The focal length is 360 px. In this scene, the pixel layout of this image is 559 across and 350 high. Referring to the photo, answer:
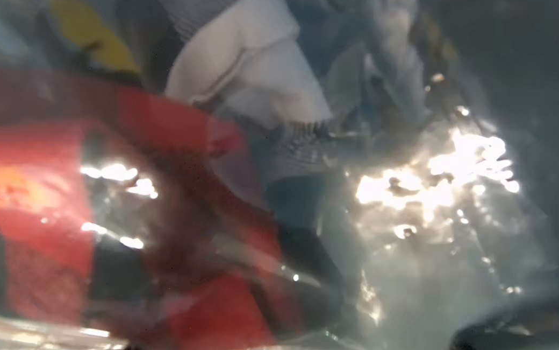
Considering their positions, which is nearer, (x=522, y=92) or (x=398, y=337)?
(x=522, y=92)

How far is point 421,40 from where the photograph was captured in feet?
0.21

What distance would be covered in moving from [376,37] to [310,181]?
0.03m

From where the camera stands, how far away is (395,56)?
2.61 inches

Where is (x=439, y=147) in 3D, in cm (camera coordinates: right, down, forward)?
(3.1, -0.5, 7.1)

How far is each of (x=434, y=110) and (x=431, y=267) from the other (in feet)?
0.11

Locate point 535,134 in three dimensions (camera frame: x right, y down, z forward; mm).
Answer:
(46, -7, 64)

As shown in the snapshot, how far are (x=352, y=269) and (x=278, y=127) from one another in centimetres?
3.7

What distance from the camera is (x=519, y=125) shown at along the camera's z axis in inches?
2.55

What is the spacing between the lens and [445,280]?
8.2cm

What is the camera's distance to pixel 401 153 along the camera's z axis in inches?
2.87

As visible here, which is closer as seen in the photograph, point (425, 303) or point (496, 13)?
point (496, 13)

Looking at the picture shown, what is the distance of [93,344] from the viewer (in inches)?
4.25

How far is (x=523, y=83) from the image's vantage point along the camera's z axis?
0.06 meters

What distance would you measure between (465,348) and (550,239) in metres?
0.04

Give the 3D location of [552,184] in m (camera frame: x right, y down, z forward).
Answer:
(0.051, 0.002, 0.067)

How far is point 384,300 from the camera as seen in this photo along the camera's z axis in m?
0.09

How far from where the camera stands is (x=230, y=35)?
0.07 metres
